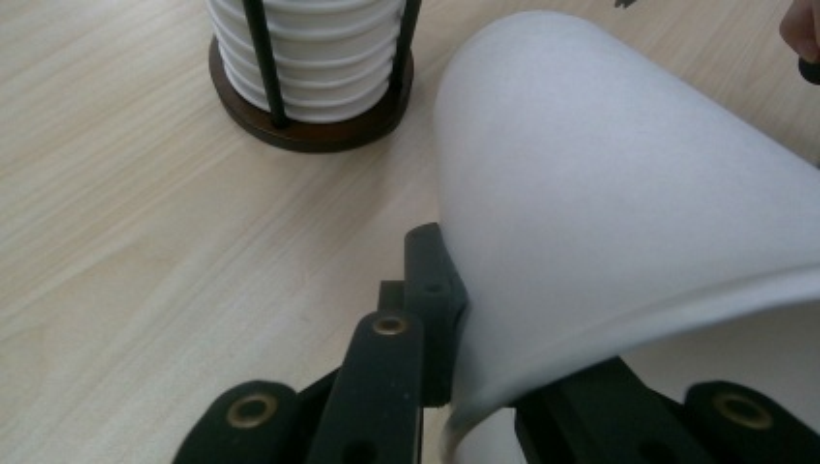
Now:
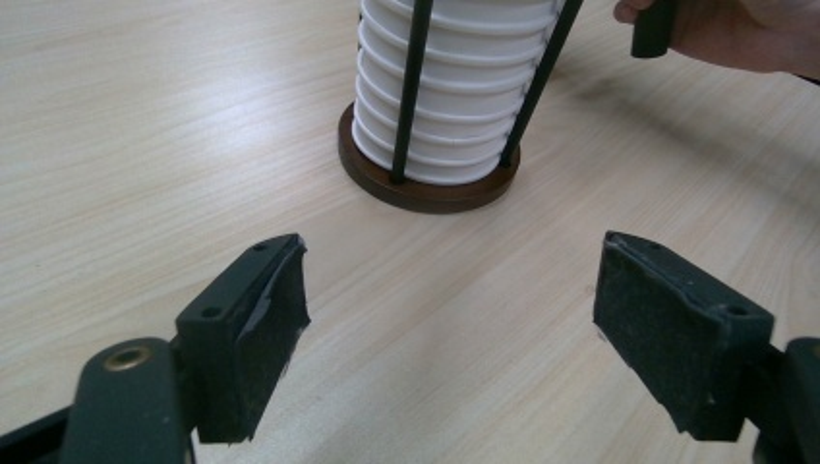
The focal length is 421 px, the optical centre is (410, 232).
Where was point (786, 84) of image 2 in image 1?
out of view
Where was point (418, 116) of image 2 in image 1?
[282, 66]
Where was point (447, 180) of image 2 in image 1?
[334, 118]
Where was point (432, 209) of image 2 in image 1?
[322, 149]
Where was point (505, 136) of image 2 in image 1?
[390, 60]
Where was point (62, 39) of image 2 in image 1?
out of view
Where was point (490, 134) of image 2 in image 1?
[368, 69]
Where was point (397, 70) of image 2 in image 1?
[245, 20]
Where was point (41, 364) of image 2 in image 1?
out of view
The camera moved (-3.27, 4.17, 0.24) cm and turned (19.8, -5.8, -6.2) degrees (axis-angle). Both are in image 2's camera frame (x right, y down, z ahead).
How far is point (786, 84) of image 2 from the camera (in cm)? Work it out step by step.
Match in image 1: out of view, so can't triangulate
Depth by eye ≈ 38.5 cm
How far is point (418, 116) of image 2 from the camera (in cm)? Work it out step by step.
Match in image 1: (282, 66)
Lens distortion: small
Without the rotation = (282, 66) rotated by (-19.8, 5.8, 6.2) degrees = (344, 212)
Shift in y = 212 − 116 = 96 px
Pixels from centre = 212 − 232 = -20 px
Depth = (focal length × move down − pixels from centre × move ahead) / shift = (421 × 4.17 − (-20) × 0.24) / 96 = (1755.57 − (-4.8)) / 96 = 1760.37 / 96 = 18.3 cm
